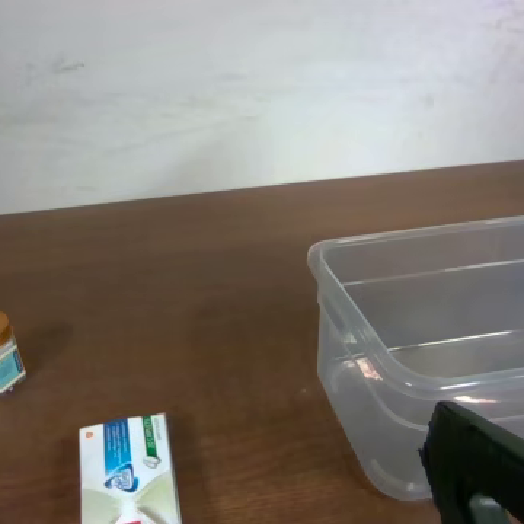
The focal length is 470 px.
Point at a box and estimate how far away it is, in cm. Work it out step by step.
Position in the image: (128, 473)
Endpoints: (80, 471), (172, 468)
Span in the image = √((172 − 80)² + (471 − 468)²) = 92 px
Actual span ≈ 4.8 cm
Distance = focal length × actual span ÷ span in the image = 470 × 4.8 ÷ 92 = 24.5 cm
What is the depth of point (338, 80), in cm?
57.8
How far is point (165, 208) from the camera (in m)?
0.590
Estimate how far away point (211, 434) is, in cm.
29.9
